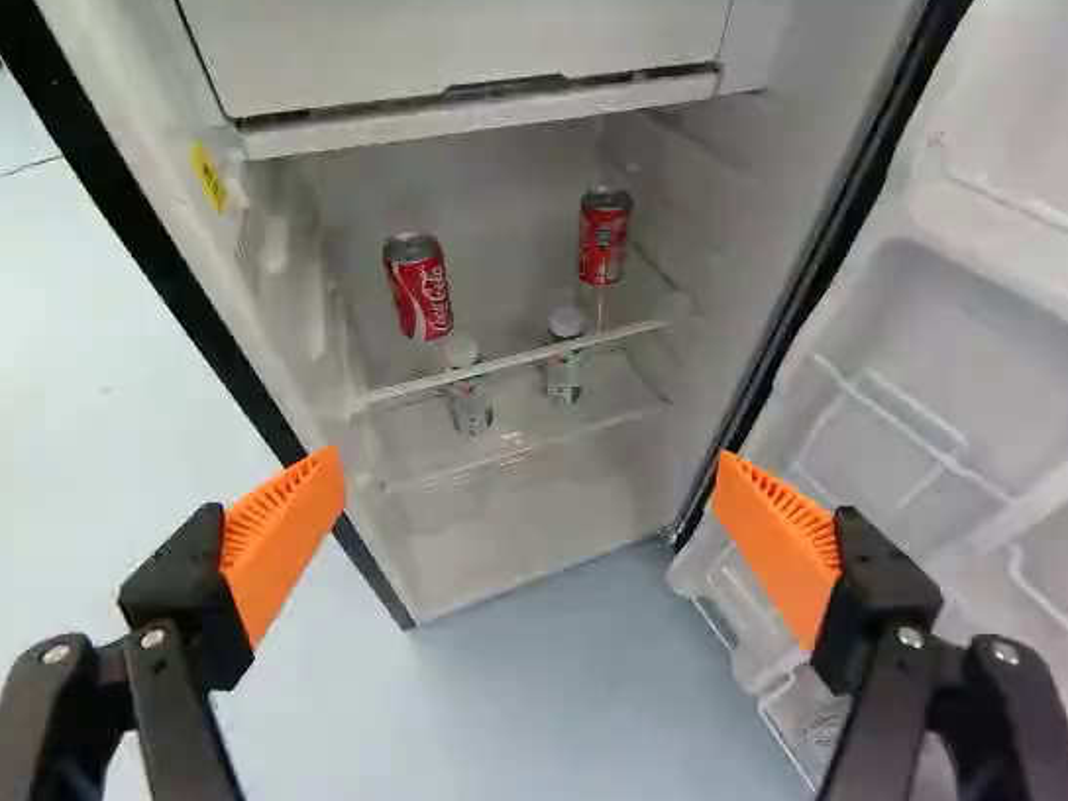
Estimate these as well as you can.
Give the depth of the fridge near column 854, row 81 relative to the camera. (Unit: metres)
Around 0.308 m.

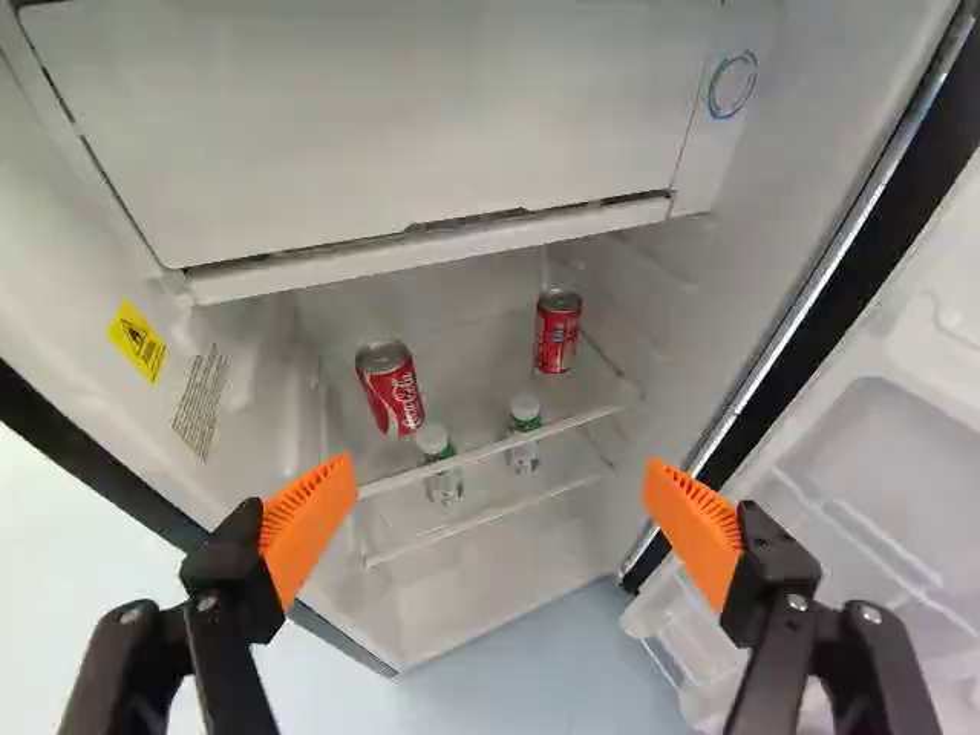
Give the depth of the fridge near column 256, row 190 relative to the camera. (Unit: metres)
Around 0.179 m.

